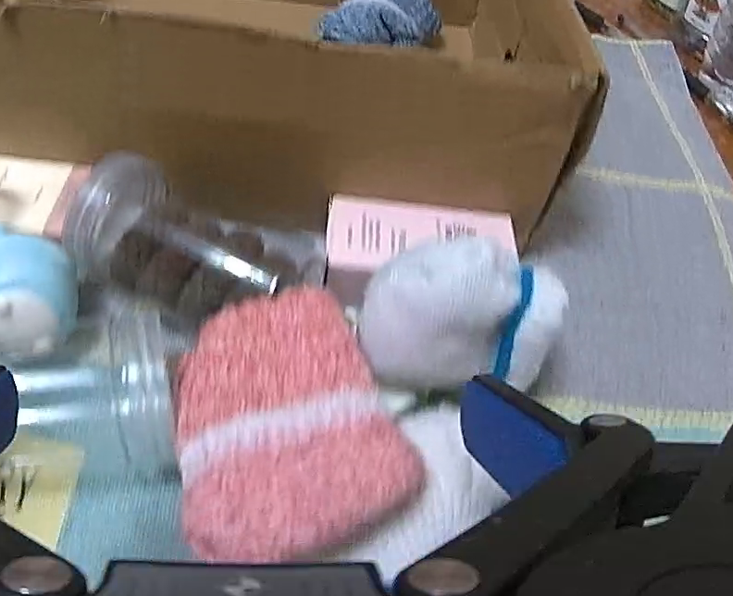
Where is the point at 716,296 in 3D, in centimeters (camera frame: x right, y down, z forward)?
(18.7, 0.4, 33.2)

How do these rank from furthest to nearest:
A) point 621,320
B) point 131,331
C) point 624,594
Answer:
point 621,320, point 131,331, point 624,594

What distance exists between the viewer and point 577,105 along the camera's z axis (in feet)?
0.817

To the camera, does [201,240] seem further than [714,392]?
No

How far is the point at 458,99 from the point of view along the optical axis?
0.248 m

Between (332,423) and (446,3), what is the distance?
1.140ft

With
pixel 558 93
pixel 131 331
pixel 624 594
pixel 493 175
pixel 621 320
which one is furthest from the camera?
pixel 621 320

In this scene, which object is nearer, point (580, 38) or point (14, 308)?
point (14, 308)

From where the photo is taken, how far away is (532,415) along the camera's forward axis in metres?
0.112

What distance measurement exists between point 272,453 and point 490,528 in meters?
0.121

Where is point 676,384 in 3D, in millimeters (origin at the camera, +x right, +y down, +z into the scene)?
(144, 42, 293)

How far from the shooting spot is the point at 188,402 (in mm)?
205

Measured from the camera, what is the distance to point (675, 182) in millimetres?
386

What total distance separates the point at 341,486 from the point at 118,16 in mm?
176

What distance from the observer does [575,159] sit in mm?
275

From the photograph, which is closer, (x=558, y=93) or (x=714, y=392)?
(x=558, y=93)

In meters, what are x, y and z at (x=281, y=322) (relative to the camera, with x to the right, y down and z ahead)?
(-0.027, 0.008, 0.218)

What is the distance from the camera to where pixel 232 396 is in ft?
0.653

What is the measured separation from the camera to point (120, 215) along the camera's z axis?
0.812ft

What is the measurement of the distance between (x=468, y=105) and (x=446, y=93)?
10mm

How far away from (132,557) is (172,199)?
137 mm

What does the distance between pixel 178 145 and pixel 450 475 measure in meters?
0.168

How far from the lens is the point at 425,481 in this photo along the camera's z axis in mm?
209
